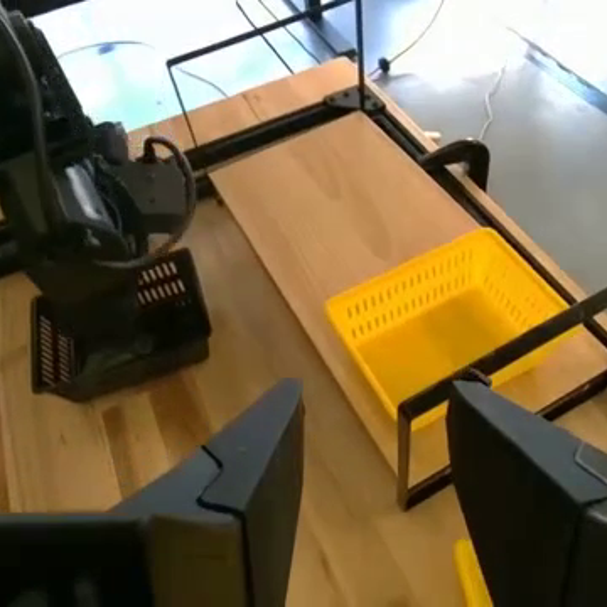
the black basket at pixel x=83, y=370 forward offset from fingertips along the gripper's axis:
33.5 centimetres
the yellow basket at pixel x=427, y=317 forward distance from tips along the gripper's axis:
35.2 centimetres
